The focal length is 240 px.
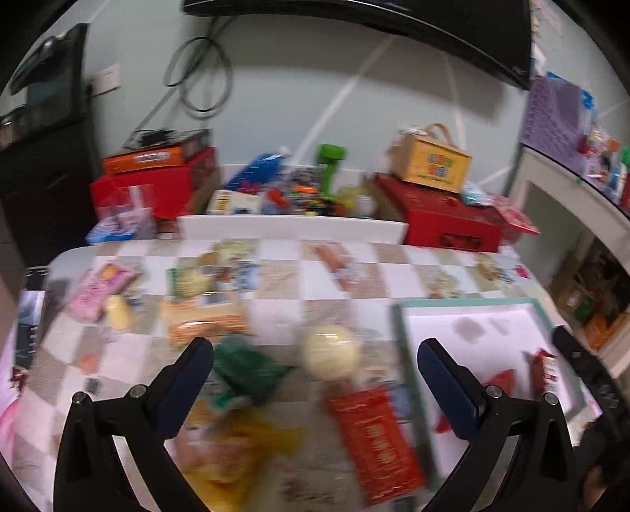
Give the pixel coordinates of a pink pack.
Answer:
(100, 290)

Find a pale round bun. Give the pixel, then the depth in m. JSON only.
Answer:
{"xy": [331, 351], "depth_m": 0.214}

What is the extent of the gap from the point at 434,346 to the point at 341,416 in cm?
14.2

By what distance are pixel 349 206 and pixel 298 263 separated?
0.789 ft

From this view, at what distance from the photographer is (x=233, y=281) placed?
0.309 metres

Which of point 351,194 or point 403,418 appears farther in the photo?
point 351,194

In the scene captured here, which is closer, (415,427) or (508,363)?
(415,427)

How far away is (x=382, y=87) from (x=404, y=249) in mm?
460

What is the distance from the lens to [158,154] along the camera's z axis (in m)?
0.393

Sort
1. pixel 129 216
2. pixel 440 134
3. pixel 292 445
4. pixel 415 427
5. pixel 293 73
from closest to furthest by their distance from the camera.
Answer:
1. pixel 292 445
2. pixel 415 427
3. pixel 129 216
4. pixel 293 73
5. pixel 440 134

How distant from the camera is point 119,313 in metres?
0.218

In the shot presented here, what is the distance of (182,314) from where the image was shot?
8.59 inches

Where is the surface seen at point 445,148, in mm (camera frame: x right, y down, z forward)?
(347, -324, 510)

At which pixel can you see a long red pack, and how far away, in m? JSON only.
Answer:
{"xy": [374, 433], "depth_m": 0.175}

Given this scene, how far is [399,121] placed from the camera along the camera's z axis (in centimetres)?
55.3

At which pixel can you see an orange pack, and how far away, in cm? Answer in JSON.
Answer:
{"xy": [205, 319], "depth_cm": 22.3}

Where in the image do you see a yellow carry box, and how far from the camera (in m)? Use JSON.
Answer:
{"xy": [433, 162], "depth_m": 0.539}

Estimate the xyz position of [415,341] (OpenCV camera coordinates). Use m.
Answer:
(0.124, 0.085, 0.265)

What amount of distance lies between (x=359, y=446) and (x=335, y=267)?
0.239m

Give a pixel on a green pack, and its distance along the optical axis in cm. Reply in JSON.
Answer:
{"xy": [248, 366], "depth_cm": 20.4}

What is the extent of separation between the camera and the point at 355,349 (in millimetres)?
221

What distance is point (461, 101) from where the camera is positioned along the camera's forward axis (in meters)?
0.494

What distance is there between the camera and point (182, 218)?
36.6cm
